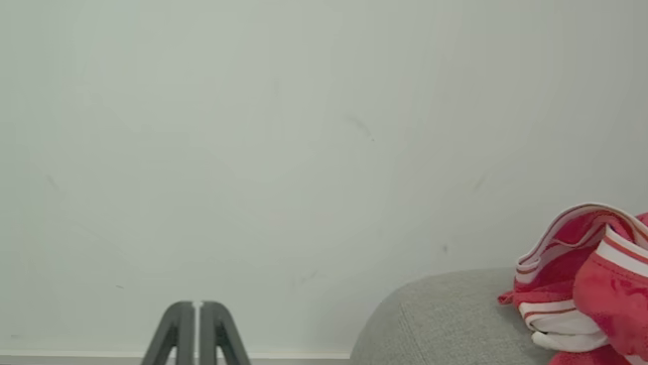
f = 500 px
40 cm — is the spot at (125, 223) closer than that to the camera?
No.
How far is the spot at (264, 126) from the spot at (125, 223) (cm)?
24.3 cm.
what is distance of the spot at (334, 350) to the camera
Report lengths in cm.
77.8 cm.
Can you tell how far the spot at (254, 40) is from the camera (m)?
0.635 m.
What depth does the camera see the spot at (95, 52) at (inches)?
24.2 in.
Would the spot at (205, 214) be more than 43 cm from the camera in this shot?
Yes.
